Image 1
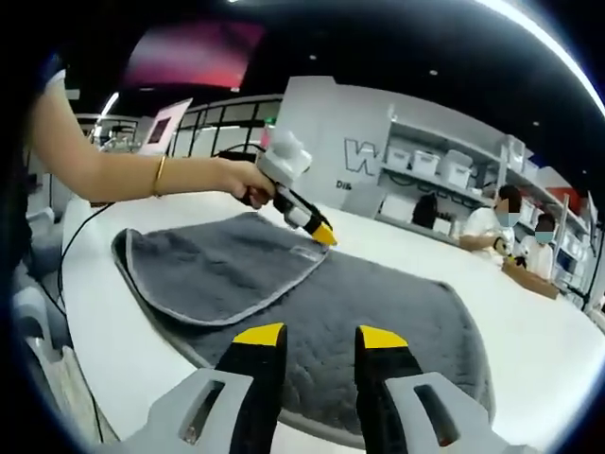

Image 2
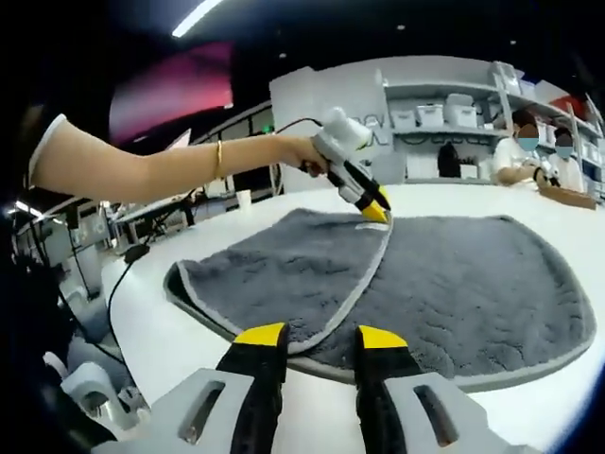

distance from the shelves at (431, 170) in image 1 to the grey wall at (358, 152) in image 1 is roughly 45.8 inches
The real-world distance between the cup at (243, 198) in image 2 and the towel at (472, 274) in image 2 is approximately 37.3 inches.
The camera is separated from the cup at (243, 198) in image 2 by 36.4 inches.
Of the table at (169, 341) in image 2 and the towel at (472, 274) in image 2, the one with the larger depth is the towel.
